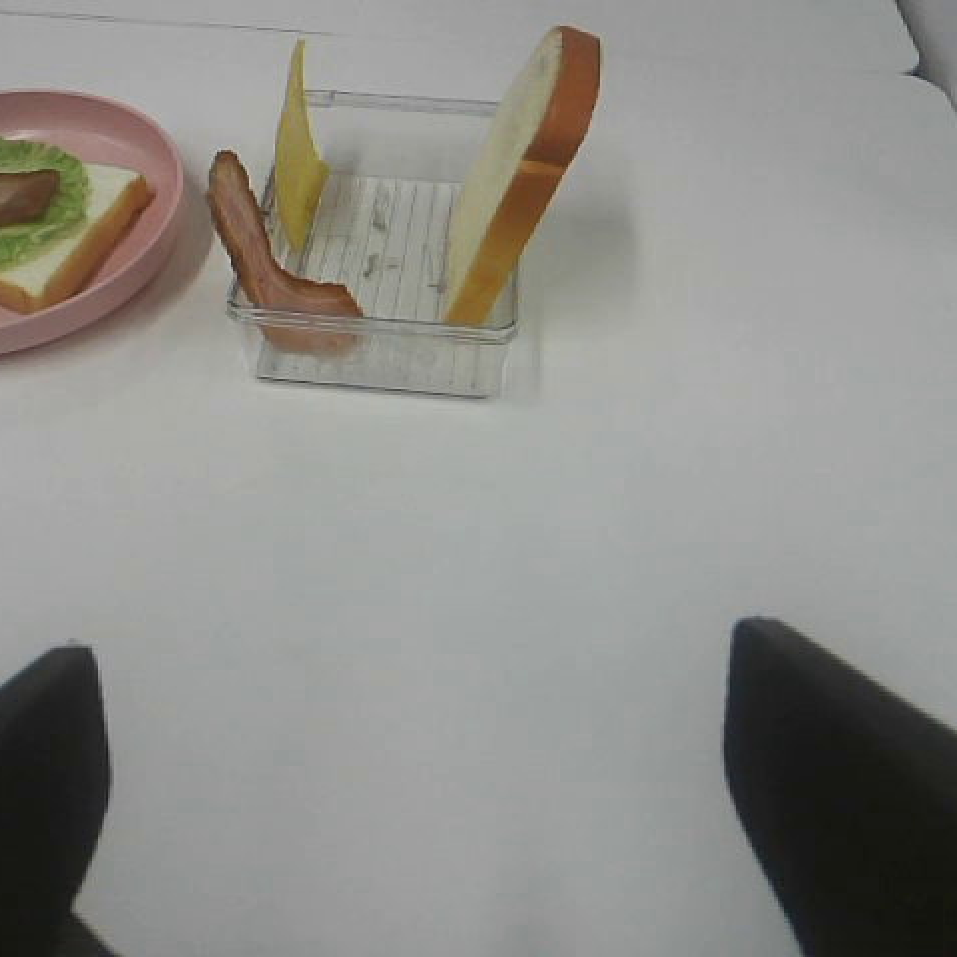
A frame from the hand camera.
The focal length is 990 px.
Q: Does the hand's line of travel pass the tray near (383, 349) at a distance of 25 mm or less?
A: No.
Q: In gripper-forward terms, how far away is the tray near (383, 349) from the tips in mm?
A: 339 mm in the pointing direction.
